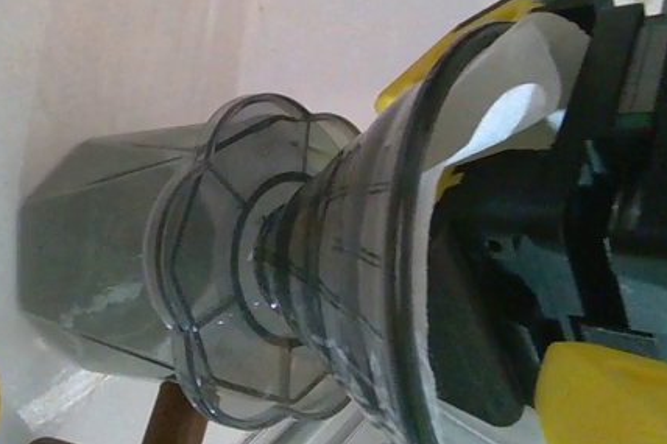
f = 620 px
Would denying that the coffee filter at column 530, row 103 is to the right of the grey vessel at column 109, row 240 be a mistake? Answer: yes
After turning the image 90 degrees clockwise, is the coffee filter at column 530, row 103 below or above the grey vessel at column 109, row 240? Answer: below
